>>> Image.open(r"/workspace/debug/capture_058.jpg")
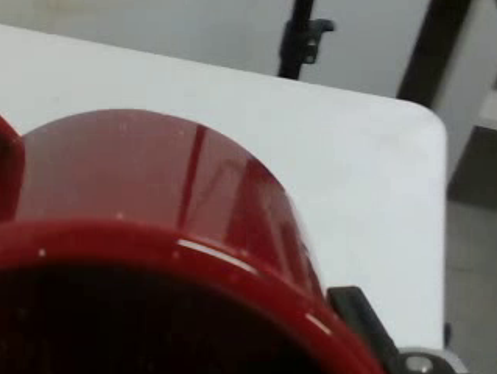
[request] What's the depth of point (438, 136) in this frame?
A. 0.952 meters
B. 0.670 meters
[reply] B. 0.670 meters
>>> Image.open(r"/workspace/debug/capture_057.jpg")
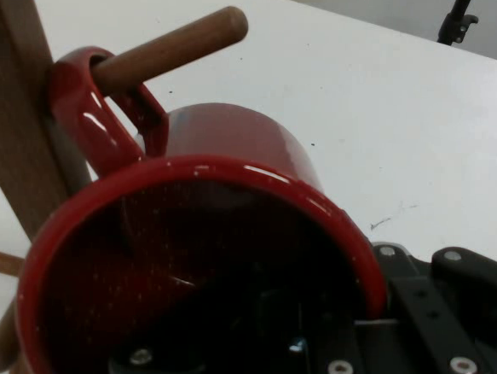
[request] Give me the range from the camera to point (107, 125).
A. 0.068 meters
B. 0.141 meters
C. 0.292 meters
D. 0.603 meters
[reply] B. 0.141 meters
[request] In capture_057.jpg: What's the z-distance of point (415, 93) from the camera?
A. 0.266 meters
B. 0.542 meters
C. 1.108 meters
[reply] B. 0.542 meters
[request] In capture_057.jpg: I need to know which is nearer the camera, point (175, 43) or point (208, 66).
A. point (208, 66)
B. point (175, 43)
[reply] B. point (175, 43)
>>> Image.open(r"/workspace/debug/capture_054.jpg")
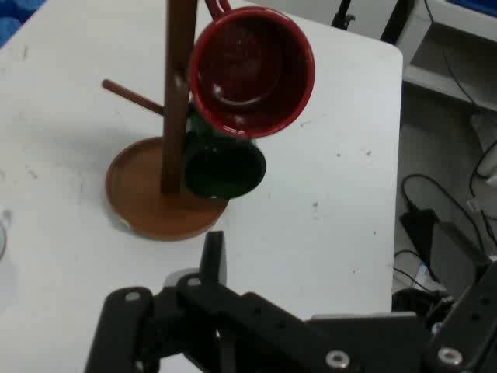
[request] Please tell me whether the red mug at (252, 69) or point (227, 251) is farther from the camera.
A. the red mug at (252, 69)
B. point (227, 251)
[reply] B. point (227, 251)
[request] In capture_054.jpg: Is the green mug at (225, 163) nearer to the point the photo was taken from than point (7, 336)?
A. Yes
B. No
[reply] B. No
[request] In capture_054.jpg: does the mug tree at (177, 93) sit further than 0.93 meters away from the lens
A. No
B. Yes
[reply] A. No
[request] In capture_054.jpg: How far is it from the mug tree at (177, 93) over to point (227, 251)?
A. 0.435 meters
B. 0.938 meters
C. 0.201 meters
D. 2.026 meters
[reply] C. 0.201 meters
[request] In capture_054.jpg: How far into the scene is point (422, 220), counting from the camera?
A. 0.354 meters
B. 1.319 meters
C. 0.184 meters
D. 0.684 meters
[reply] B. 1.319 meters
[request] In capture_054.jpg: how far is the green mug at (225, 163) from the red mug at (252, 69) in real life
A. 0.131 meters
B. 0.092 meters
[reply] A. 0.131 meters
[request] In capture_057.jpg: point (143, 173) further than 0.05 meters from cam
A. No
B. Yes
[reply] B. Yes
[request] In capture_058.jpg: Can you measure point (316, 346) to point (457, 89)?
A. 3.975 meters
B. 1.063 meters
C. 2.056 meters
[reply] B. 1.063 meters
